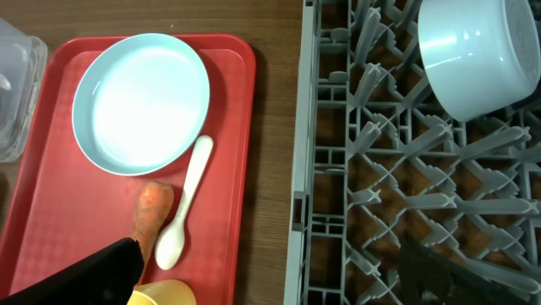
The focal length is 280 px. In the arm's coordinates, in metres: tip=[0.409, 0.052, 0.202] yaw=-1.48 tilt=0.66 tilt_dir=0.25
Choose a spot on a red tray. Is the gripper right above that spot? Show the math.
Red tray: pixel (73, 200)
Spot straight below the gripper: (286, 233)
Offset right in the image ≈ -0.275 m
Offset up in the image ≈ 0.028 m
Image right, in the arm's axes = (cos(yaw), sin(yaw)) = (cos(-1.48), sin(-1.48)) = (0.091, -0.996)
Image up, in the arm's axes = (-sin(yaw), cos(yaw)) = (0.996, 0.091)
Move = offset right × image right + offset up × image up = -0.275 × (0.091, -0.996) + 0.028 × (0.996, 0.091) = (0.003, 0.276) m
New position = tip + move = (0.409, 0.052) + (0.003, 0.276) = (0.412, 0.328) m
Length of the move = √(0.003² + 0.276²) = 0.276 m
Lined up (within 0.02 m)? 0.276 ≥ 0.02, so no
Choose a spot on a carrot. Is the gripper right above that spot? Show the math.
Carrot: pixel (155, 200)
Spot straight below the gripper: (286, 233)
Offset right in the image ≈ -0.141 m
Offset up in the image ≈ 0.026 m
Image right, in the arm's axes = (cos(yaw), sin(yaw)) = (cos(-1.48), sin(-1.48)) = (0.091, -0.996)
Image up, in the arm's axes = (-sin(yaw), cos(yaw)) = (0.996, 0.091)
Move = offset right × image right + offset up × image up = -0.141 × (0.091, -0.996) + 0.026 × (0.996, 0.091) = (0.013, 0.143) m
New position = tip + move = (0.409, 0.052) + (0.013, 0.143) = (0.422, 0.195) m
Length of the move = √(0.013² + 0.143²) = 0.144 m
Lined up (within 0.02 m)? 0.144 ≥ 0.02, so no
